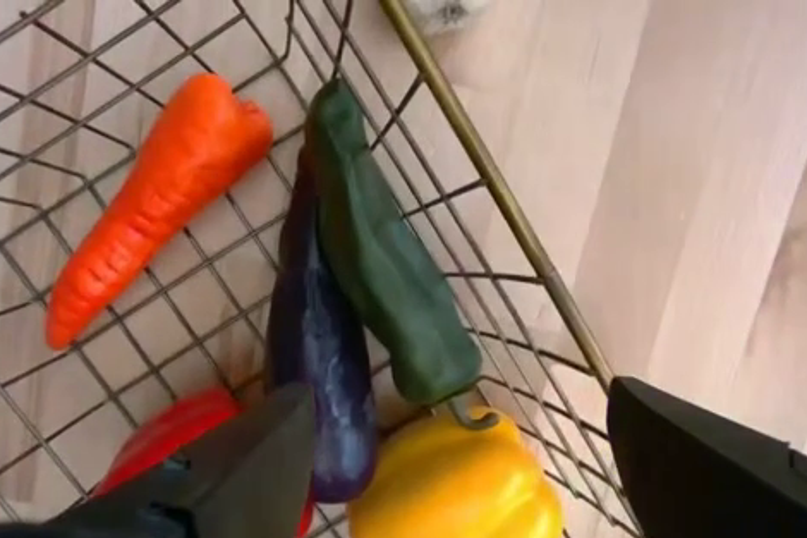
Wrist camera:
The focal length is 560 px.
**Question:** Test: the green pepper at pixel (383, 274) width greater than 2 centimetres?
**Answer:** Yes

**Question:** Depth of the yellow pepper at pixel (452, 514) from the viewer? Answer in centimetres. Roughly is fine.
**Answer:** Roughly 21 centimetres

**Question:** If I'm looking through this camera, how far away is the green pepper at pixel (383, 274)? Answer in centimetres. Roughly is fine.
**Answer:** Roughly 20 centimetres

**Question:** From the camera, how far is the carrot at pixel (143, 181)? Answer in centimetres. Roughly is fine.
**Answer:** Roughly 22 centimetres

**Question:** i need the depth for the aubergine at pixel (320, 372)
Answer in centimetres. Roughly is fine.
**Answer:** Roughly 20 centimetres

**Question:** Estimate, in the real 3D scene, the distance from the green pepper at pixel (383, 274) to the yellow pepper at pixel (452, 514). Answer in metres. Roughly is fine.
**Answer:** Roughly 0.09 metres

